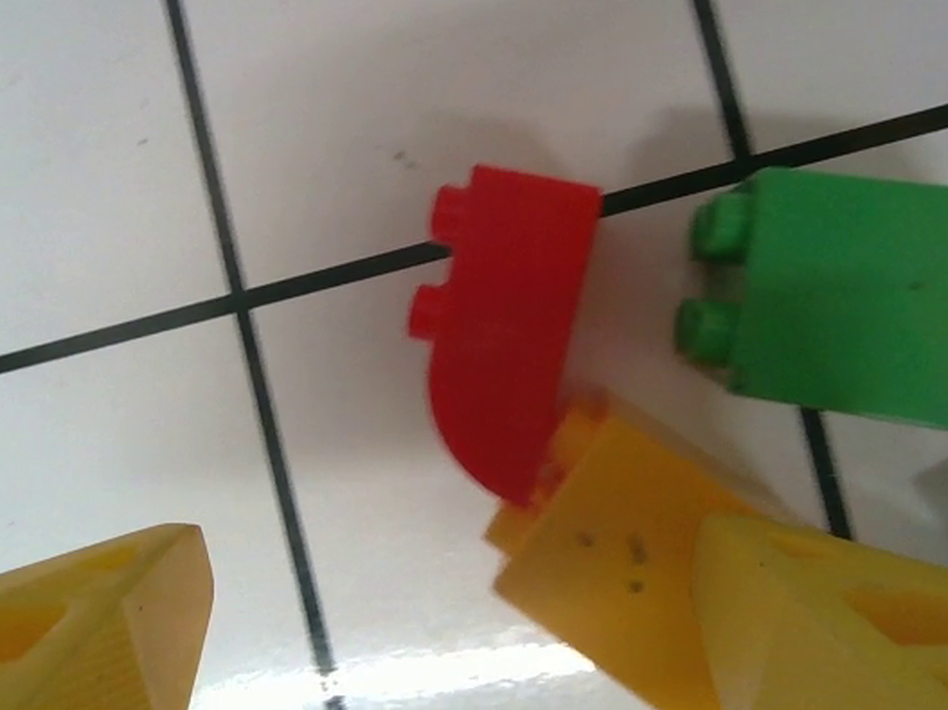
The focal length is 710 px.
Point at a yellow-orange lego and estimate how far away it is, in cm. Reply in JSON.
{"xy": [621, 549], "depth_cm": 9.8}
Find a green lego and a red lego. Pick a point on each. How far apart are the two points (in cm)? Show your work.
Green lego: at (857, 295), depth ≈ 9.3 cm
Red lego: at (504, 326), depth ≈ 10.3 cm
Gap in the image plane ≈ 4.6 cm
Depth gap = 10.3 - 9.3 = 1.0 cm
Total distance = √(gap in the image plane² + depth gap²) = √(4.6² + 1.0²) = 4.7 cm
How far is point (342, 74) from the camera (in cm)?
14.0
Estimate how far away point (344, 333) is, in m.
0.140
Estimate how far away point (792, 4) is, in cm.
12.3
